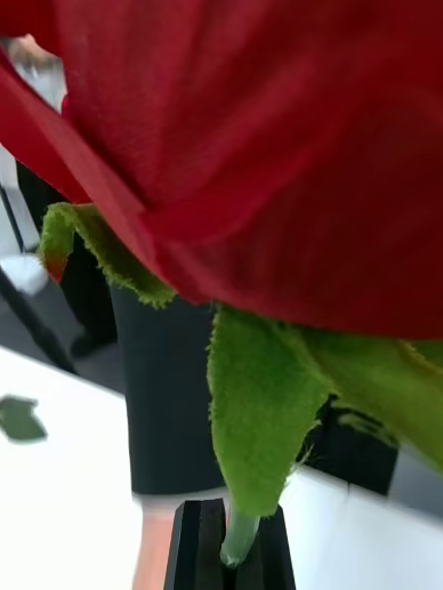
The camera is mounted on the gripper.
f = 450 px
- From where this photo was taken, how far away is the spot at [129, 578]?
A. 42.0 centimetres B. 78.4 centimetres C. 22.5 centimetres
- A. 42.0 centimetres
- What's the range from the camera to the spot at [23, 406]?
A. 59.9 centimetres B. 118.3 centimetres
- A. 59.9 centimetres
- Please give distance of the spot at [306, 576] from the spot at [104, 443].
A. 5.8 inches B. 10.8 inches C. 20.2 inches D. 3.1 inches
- B. 10.8 inches
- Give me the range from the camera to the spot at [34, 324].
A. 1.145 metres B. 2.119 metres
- A. 1.145 metres
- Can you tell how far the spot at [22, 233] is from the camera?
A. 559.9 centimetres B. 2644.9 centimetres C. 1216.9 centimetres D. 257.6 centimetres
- D. 257.6 centimetres
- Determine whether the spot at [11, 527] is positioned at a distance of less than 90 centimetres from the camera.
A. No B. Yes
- B. Yes
